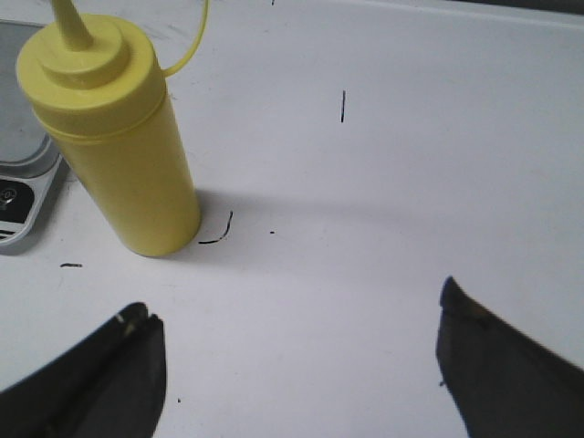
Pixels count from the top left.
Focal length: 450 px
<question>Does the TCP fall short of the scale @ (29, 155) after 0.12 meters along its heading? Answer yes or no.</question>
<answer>yes</answer>
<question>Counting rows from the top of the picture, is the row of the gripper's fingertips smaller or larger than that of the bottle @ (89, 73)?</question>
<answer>larger</answer>
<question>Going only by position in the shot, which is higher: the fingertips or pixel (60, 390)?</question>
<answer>the fingertips</answer>
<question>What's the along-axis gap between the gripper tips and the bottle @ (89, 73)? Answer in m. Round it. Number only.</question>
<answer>0.10</answer>
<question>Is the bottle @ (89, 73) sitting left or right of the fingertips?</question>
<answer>left</answer>
